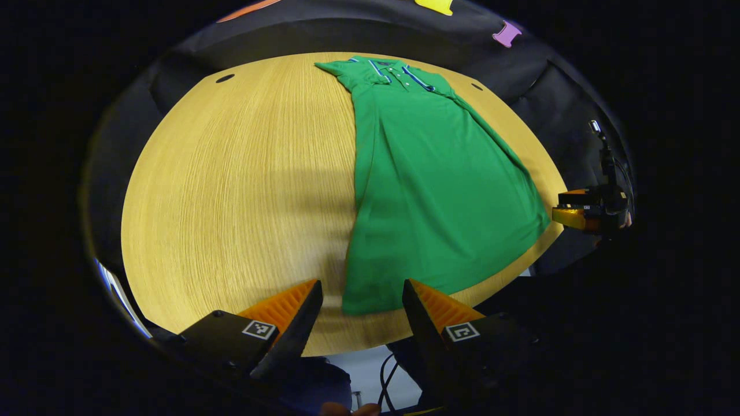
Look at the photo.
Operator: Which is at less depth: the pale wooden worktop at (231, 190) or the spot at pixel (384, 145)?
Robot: The pale wooden worktop at (231, 190), by the look of it.
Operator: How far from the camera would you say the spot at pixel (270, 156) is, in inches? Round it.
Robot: 7 inches, roughly.
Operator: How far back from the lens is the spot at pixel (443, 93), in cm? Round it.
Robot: 30 centimetres.
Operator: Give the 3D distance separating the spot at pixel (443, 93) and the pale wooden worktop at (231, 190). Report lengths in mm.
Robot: That's roughly 431 millimetres.
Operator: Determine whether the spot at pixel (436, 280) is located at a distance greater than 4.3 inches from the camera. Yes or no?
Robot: yes
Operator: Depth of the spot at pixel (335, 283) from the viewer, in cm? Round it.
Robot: 14 centimetres.
